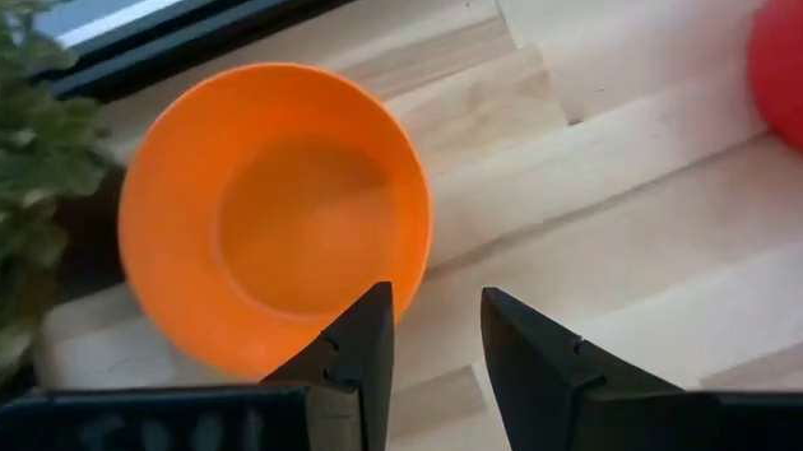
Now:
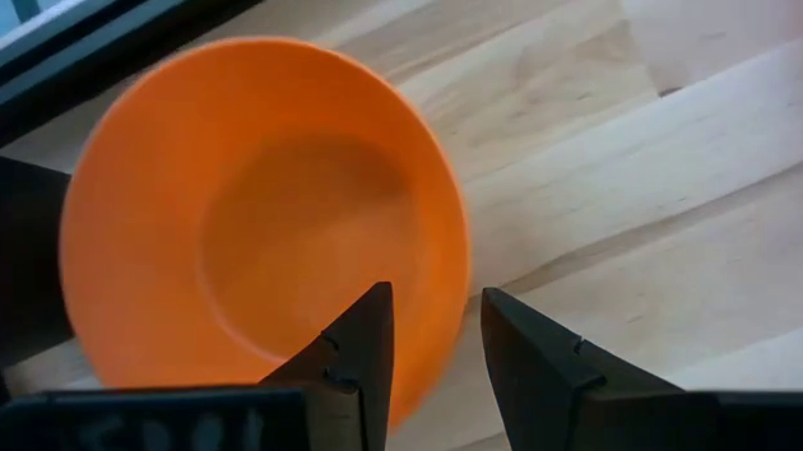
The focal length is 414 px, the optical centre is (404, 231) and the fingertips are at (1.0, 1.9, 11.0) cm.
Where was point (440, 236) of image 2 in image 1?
[409, 219]
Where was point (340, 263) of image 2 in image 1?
[328, 237]
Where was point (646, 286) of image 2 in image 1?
[557, 260]
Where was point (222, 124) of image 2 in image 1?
[241, 124]
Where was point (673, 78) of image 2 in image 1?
[578, 113]
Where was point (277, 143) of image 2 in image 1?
[282, 142]
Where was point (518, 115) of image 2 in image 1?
[468, 132]
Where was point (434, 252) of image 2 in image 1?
[404, 232]
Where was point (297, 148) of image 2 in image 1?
[298, 147]
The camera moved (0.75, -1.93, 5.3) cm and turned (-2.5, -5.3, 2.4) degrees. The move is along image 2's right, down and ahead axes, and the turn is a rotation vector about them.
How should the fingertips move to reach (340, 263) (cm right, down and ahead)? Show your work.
Same point in image 1: (328, 237)
Lens distortion: small
Corrected for the turn = (328, 237) rotated by (2.5, 5.3, -2.4) degrees = (367, 221)
Shift in y = 221 − 263 = -42 px
Pixels from centre = 221 − 231 = -10 px
Depth = (focal length × move down − pixels from centre × move ahead) / shift = (414 × (-1.93) − (-10) × 5.3) / (-42) = (-799.02 − (-53)) / (-42) = -746.02 / (-42) = 17.8 cm
Right of the camera = (x − centre x) × depth / focal length = (340 − 404) × 17.8 / 414 = -2.8 cm
Down from the camera = (y − centre y) × depth / focal length = (263 − 231) × 17.8 / 414 = 1.4 cm
Offset = (right, down, depth) − fingertips = (-2.8, 1.4, 17.8) − (1.0, 1.9, 11.0) = (-3.8, -0.5, 6.8) cm
Between the fingers? no
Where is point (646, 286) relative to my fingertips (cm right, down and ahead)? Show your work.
Same point in image 1: (557, 260)
Lens distortion: small
Corrected for the turn = (557, 260) rotated by (2.5, 5.3, -2.4) degrees = (603, 235)
Shift in y = 235 − 286 = -51 px
Pixels from centre = 235 − 231 = 4 px
Depth = (focal length × move down − pixels from centre × move ahead) / shift = (414 × (-1.93) − 4 × 5.3) / (-51) = (-799.02 − 21.2) / (-51) = -820.22 / (-51) = 16.1 cm
Right of the camera = (x − centre x) × depth / focal length = (646 − 404) × 16.1 / 414 = 9.4 cm
Down from the camera = (y − centre y) × depth / focal length = (286 − 231) × 16.1 / 414 = 2.1 cm
Offset = (right, down, depth) − fingertips = (9.4, 2.1, 16.1) − (1.0, 1.9, 11.0) = (8.4, 0.2, 5.1) cm
Between the fingers? no
